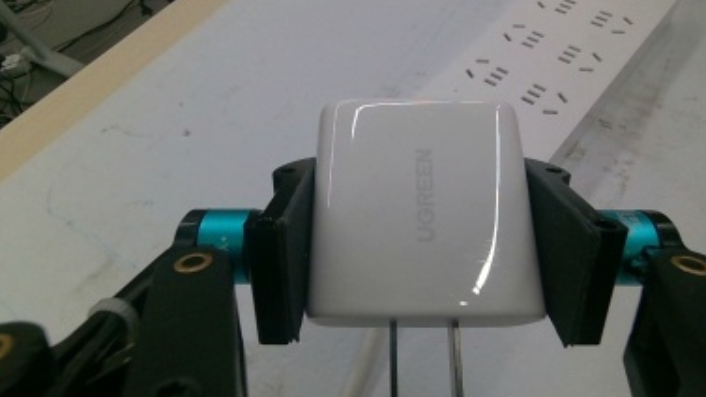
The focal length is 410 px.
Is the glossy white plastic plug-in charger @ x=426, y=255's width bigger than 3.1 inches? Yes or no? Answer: no
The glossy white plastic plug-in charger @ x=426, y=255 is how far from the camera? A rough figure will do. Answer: 4 inches
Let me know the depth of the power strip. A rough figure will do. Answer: 10 inches
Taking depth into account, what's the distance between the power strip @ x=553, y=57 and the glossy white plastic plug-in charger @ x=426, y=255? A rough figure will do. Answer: 8 inches
